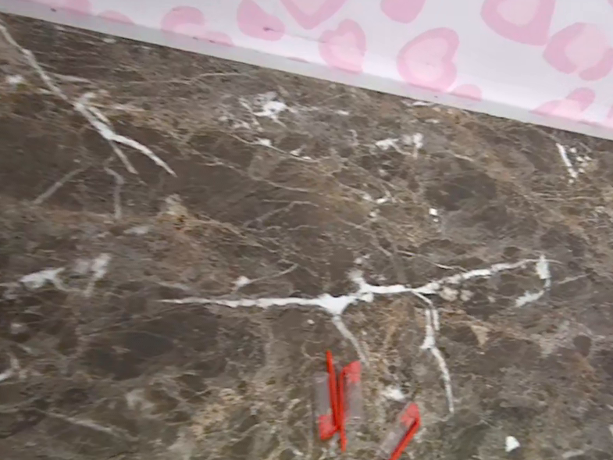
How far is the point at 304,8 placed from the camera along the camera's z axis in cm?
46.9

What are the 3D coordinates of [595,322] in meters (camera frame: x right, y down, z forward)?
(0.223, 0.065, 0.365)

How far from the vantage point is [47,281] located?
1.084 feet

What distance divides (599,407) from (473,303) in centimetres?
11.4

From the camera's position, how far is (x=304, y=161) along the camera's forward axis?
412 mm

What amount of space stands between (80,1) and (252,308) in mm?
278

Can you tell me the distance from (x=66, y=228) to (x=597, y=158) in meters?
0.44

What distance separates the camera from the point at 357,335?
1.097 feet

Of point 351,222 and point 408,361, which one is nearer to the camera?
point 408,361

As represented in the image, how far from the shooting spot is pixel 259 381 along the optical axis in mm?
310

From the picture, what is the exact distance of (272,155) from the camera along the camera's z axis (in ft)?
1.34

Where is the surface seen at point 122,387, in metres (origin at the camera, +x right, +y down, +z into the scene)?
(-0.094, 0.081, 0.300)

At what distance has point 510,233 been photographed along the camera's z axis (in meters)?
0.40

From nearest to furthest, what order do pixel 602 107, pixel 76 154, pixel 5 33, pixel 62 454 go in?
1. pixel 62 454
2. pixel 76 154
3. pixel 5 33
4. pixel 602 107

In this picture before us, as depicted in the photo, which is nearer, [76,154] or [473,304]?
[473,304]

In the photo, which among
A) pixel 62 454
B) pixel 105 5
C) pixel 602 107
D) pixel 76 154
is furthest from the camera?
pixel 602 107

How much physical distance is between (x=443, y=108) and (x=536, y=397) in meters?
0.26

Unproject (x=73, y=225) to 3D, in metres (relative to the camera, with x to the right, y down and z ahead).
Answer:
(-0.131, 0.001, 0.353)

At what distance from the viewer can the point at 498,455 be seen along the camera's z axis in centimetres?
29.7

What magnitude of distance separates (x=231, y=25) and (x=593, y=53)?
32.1 cm

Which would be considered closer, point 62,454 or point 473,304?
point 62,454

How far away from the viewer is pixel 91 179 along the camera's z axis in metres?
0.38

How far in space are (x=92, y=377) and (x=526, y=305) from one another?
281 mm
